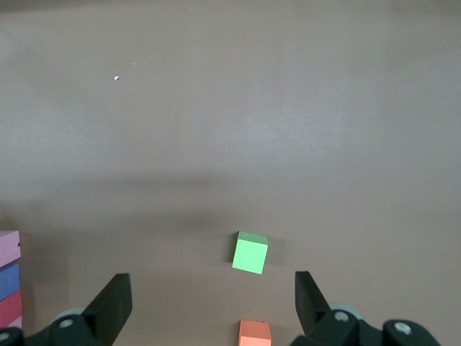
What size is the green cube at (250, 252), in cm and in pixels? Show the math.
True size: about 7.5 cm
Edges: (247, 270), (254, 233)
Size in the image = sqrt((254 - 247)^2 + (270 - 233)^2) = 38 px
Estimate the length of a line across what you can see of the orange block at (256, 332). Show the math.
True size: about 6.4 cm
Edges: (239, 332), (269, 332)
Size in the image = 269 - 239 = 30 px
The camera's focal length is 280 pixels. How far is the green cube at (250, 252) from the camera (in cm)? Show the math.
Distance = focal length * true size / size in the image = 280 * 7.5 / 38 = 55.3 cm
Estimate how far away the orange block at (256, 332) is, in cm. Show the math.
Distance = focal length * true size / size in the image = 280 * 6.4 / 30 = 59.7 cm
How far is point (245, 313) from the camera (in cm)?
61.2
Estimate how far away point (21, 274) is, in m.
0.613
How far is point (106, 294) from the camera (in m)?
0.124
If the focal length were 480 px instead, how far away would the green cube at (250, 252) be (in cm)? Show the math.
Distance = focal length * true size / size in the image = 480 * 7.5 / 38 = 94.7 cm
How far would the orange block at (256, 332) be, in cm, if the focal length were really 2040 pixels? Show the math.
Distance = focal length * true size / size in the image = 2040 * 6.4 / 30 = 435.2 cm
